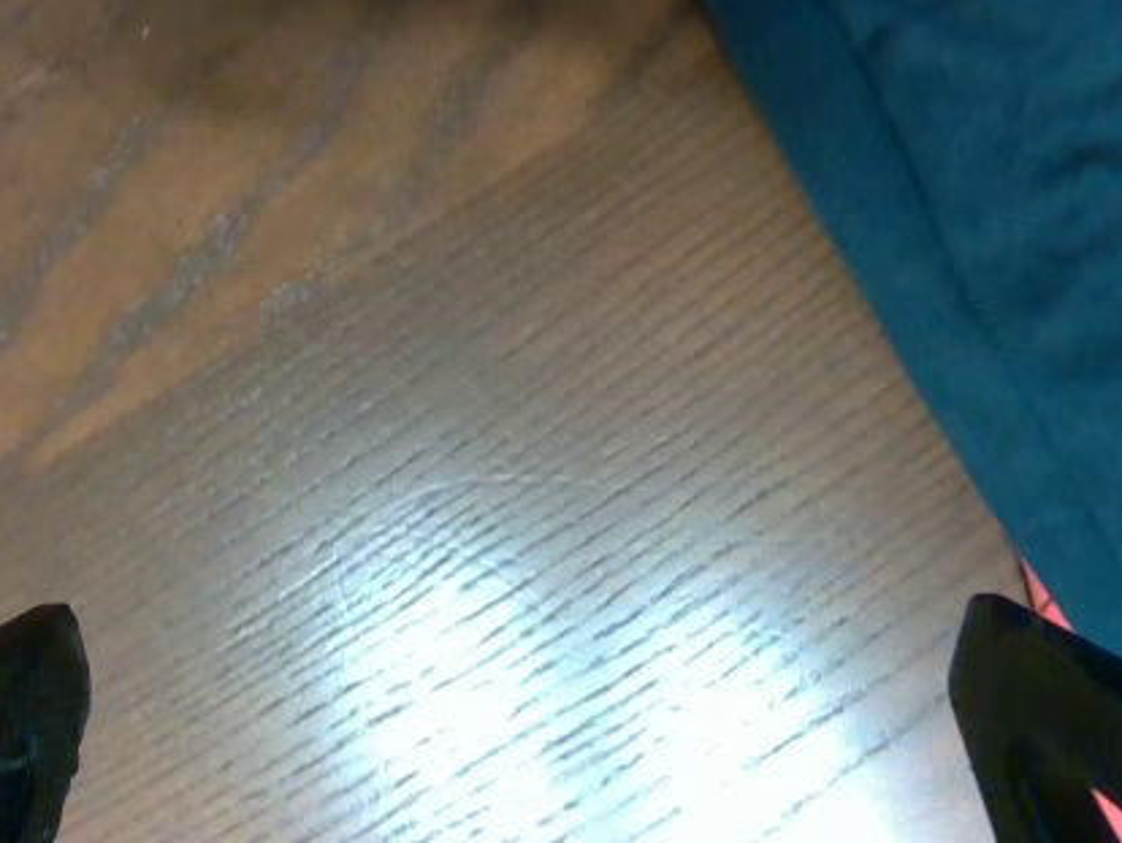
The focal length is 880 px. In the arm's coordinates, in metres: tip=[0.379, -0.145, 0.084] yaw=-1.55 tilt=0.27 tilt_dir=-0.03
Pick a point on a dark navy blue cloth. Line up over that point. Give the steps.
Dark navy blue cloth: at (1058, 52)
Where the gripper would land: (507, 443)
Gap right in the image ≈ 0.101 m
Gap up in the image ≈ 0.079 m
Image right, in the arm's axes = (cos(yaw), sin(yaw)) = (cos(-1.55), sin(-1.55)) = (0.021, -1.000)
Image up, in the arm's axes = (-sin(yaw), cos(yaw)) = (1.000, 0.021)
Move = gap right × image right + gap up × image up = 0.101 × (0.021, -1.000) + 0.079 × (1.000, 0.021) = (0.081, -0.099) m
Target = tip + move = (0.379, -0.145) + (0.081, -0.099) = (0.460, -0.244) m
Length of the move = √(0.081² + (-0.099)²) = 0.128 m
Lined up already (within 0.02 m)? 0.128 ≥ 0.02, so no
